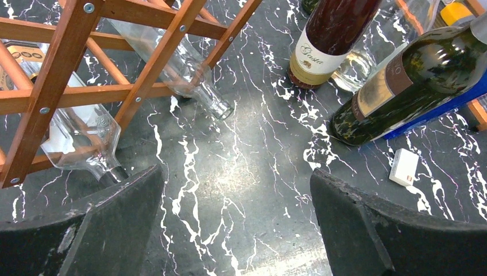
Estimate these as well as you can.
To slide the glossy brown wine bottle seen at x=340, y=17 toward the centre of the photo, which side of it should you push on, left or right? Format: JSON
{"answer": "right"}
Scrolling through this picture from its lower end, which of the dark green bottle seen at x=439, y=67 or the glossy brown wine bottle seen at x=340, y=17 do you come across first? Format: JSON
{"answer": "the dark green bottle"}
Ranked by vertical place in the image, with rank 1 nearest the top edge, which of the dark green bottle seen at x=439, y=67 or the small white block seen at x=405, y=163 has the lower-numbered rank? Format: JSON
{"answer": "the dark green bottle"}
Would the dark green bottle seen at x=439, y=67 have to move rightward in the image to sit directly above or below the glossy brown wine bottle seen at x=340, y=17? Format: JSON
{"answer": "no"}
If a portrait-mode effect kept the foreground crisp and blurred the background, which of the dark green bottle seen at x=439, y=67 or the small white block seen at x=405, y=163 would end up sharper? Format: JSON
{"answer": "the dark green bottle"}
